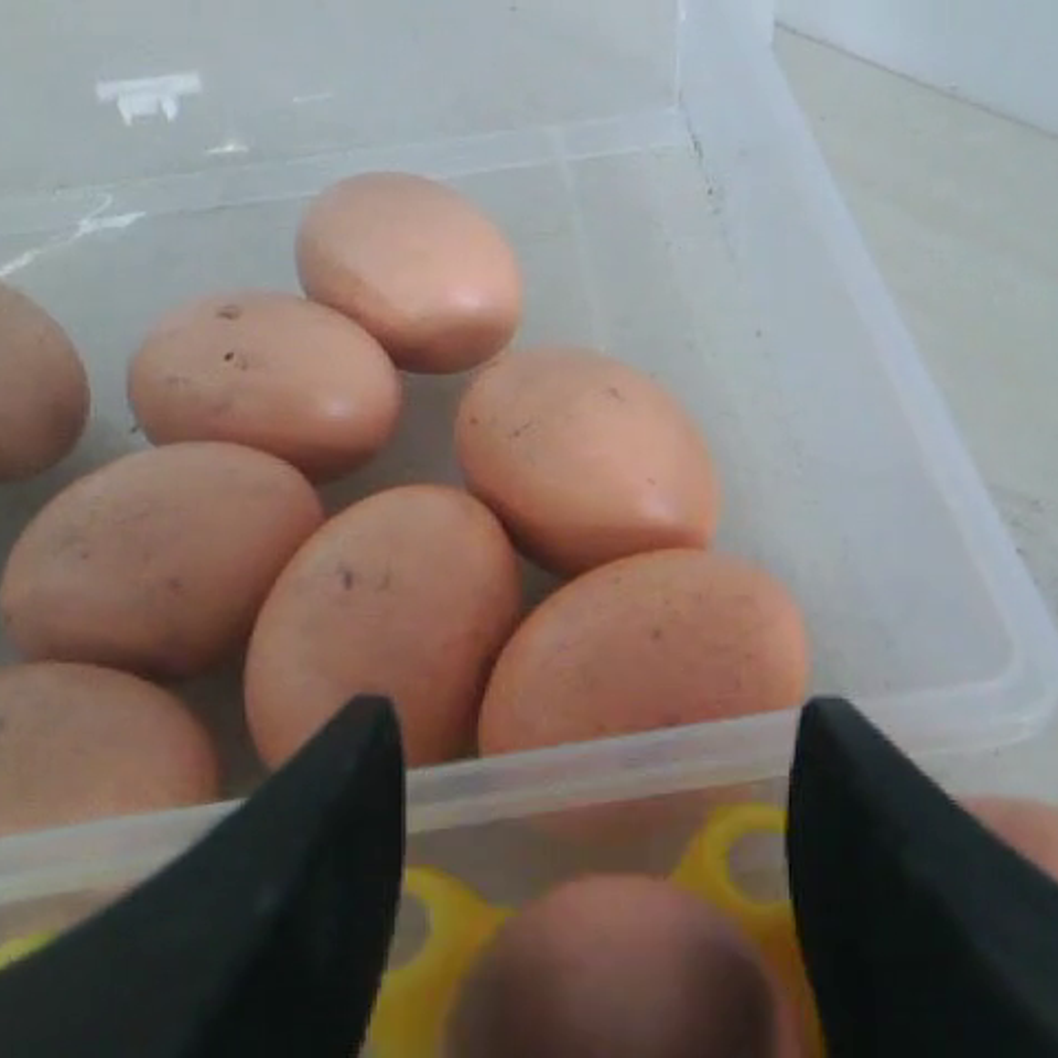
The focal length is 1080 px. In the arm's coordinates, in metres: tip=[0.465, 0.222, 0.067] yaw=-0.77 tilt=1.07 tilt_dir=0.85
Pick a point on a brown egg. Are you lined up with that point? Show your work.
Brown egg: at (402, 254)
Where the gripper would land if it went straight down: (630, 983)
Offset right in the picture: about -0.046 m
Offset up in the picture: about 0.138 m
Picture right, in the arm's axes = (cos(yaw), sin(yaw)) = (cos(-0.77), sin(-0.77)) = (0.718, -0.696)
Picture up, in the arm's axes = (-sin(yaw), cos(yaw)) = (0.696, 0.718)
Move = offset right * picture right + offset up * picture up = -0.046 * (0.718, -0.696) + 0.138 * (0.696, 0.718) = (0.063, 0.131) m
New position = tip + move = (0.465, 0.222) + (0.063, 0.131) = (0.528, 0.353) m
Distance to move = sqrt(0.063^2 + 0.131^2) = 0.145 m
Lined up (within 0.02 m)? 0.145 >= 0.02, so no
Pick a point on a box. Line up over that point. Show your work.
Box: at (122, 164)
Where the gripper would land if it went straight down: (630, 983)
Offset right in the picture: about -0.145 m
Offset up in the picture: about 0.226 m
Picture right, in the arm's axes = (cos(yaw), sin(yaw)) = (cos(-0.77), sin(-0.77)) = (0.718, -0.696)
Picture up, in the arm's axes = (-sin(yaw), cos(yaw)) = (0.696, 0.718)
Move = offset right * picture right + offset up * picture up = -0.145 * (0.718, -0.696) + 0.226 * (0.696, 0.718) = (0.053, 0.263) m
New position = tip + move = (0.465, 0.222) + (0.053, 0.263) = (0.518, 0.485) m
Distance to move = sqrt(0.053^2 + 0.263^2) = 0.268 m
Lined up before the move (within 0.02 m)? 0.268 >= 0.02, so no
